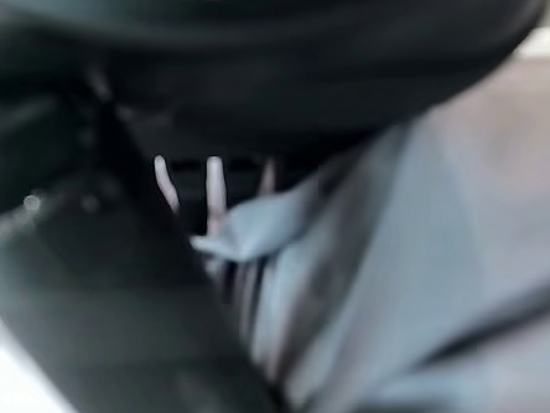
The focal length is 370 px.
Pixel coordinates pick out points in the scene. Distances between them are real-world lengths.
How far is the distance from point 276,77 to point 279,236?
0.042 metres

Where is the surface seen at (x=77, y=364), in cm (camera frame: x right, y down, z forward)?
(-3.7, 2.9, 6.4)

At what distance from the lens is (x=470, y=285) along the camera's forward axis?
115mm

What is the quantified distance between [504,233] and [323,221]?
59 mm

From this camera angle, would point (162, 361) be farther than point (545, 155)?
No

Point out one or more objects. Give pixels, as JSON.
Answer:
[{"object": "grey cloth", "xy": [462, 299]}]

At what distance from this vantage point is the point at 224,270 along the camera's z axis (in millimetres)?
101

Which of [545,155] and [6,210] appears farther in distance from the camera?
[545,155]

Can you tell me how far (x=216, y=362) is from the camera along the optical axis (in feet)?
0.239

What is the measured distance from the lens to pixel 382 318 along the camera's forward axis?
0.100 metres

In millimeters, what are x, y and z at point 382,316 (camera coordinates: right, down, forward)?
(28, 30, 100)

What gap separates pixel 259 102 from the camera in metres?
0.080

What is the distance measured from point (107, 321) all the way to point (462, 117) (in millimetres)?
112

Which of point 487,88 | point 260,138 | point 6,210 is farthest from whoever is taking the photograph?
point 487,88

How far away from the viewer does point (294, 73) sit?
0.077 m

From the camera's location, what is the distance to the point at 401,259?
4.19 inches

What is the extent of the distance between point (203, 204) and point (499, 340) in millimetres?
104

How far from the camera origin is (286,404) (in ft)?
0.310
